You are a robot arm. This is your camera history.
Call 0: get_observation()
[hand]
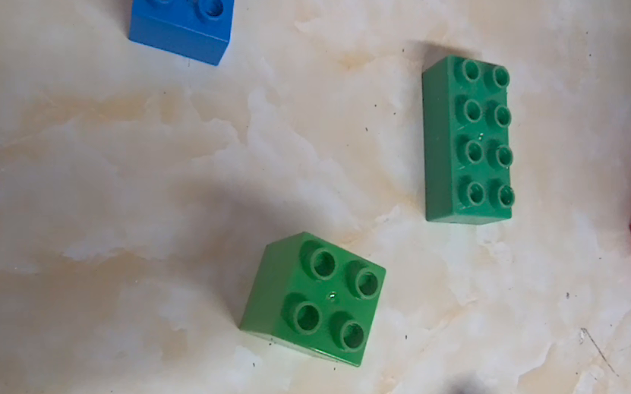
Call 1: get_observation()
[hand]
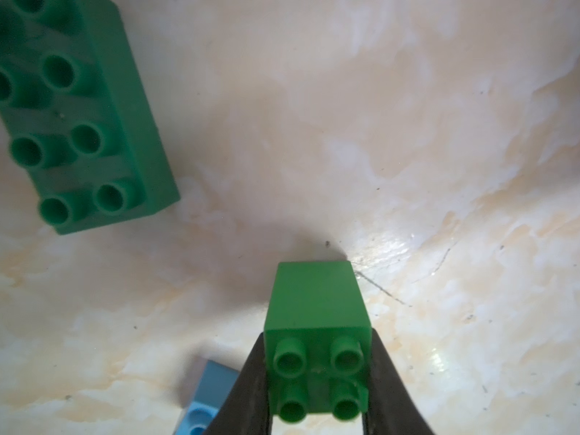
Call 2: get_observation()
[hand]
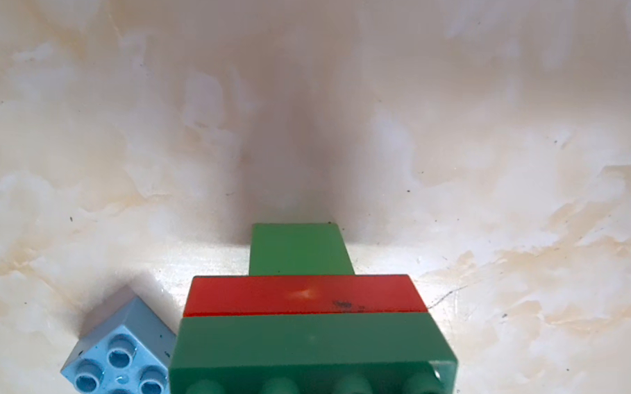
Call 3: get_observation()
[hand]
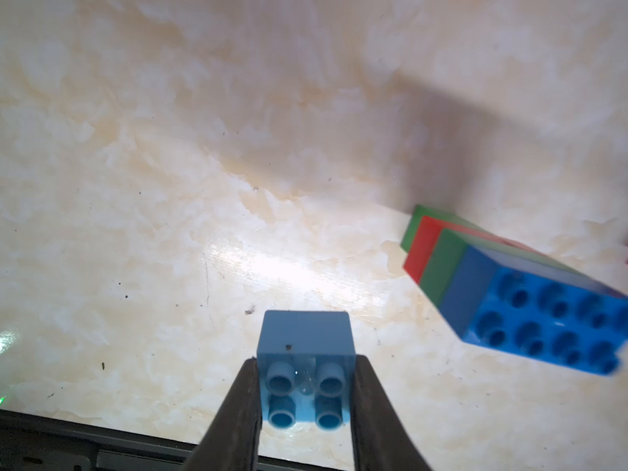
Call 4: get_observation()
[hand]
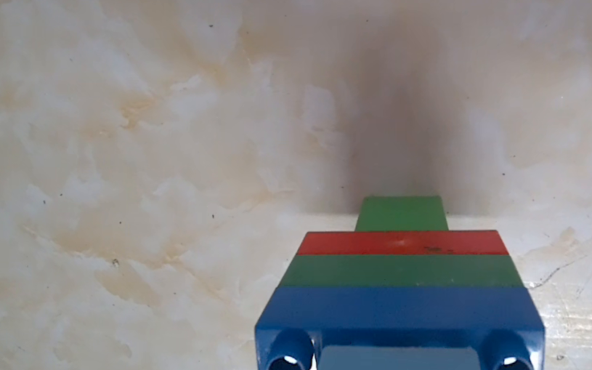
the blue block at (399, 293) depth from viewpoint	12.1 cm
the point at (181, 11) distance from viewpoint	19.7 cm
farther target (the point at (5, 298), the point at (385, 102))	the point at (5, 298)
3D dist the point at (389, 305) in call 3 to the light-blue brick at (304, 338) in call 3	13.8 cm
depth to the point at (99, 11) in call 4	20.5 cm
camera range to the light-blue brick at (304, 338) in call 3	9.1 cm
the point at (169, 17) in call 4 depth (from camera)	19.9 cm
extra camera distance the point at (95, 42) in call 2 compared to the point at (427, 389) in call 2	4.9 cm
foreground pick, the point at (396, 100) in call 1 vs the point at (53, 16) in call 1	the point at (53, 16) in call 1
